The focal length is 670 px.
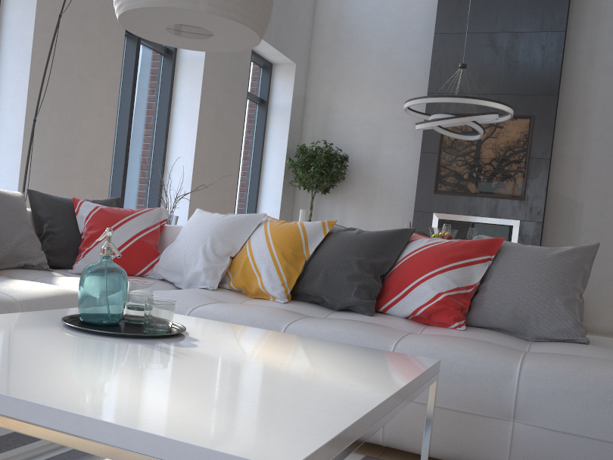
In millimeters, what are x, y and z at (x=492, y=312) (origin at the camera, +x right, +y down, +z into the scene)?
(774, 347, 2829)

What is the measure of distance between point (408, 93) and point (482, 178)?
5.15 feet

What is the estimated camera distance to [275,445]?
3.09ft

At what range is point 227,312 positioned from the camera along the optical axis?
259 cm

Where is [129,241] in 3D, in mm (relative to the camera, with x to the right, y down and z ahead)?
(-923, 61, 3469)

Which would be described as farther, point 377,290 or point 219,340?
point 377,290

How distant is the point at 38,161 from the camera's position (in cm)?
481

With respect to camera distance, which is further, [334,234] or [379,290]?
[334,234]

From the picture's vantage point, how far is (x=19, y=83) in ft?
15.4

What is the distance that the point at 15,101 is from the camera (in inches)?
185

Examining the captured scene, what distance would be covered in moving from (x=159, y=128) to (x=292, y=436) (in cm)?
625

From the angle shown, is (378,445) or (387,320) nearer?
(378,445)

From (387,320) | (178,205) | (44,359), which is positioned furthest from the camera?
(178,205)

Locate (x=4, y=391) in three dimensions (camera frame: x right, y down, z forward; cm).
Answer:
(-48, 26, 105)

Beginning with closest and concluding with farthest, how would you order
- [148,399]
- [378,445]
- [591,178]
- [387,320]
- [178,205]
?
[148,399] → [378,445] → [387,320] → [178,205] → [591,178]

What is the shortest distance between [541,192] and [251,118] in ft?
12.3

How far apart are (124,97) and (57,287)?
13.2ft

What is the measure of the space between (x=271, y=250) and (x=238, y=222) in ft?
0.98

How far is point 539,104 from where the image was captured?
26.1ft

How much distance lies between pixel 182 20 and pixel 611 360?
6.27 feet

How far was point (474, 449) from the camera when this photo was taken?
218cm

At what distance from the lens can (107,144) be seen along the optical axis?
552 centimetres

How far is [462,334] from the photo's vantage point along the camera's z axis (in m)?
2.67
